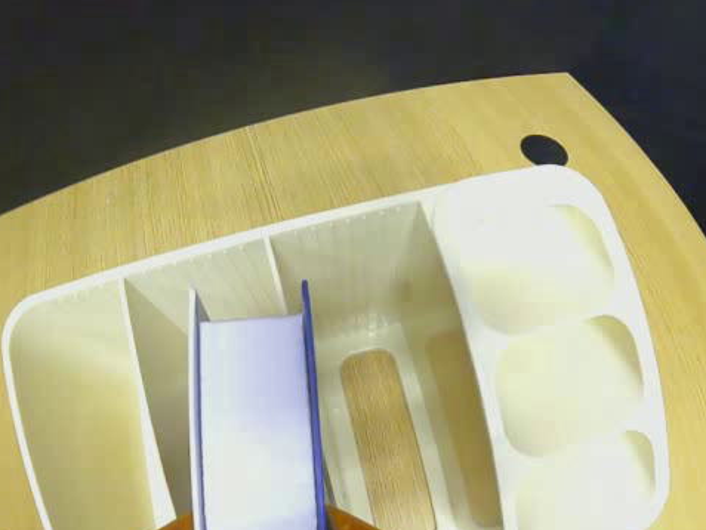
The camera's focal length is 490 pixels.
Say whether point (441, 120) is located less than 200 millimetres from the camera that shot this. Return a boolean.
False
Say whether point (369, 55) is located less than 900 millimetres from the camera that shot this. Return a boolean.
True
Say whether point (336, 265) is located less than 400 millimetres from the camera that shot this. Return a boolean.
True
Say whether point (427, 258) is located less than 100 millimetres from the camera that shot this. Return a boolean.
False
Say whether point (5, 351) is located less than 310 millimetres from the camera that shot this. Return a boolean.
True
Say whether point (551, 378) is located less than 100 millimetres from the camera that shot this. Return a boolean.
False
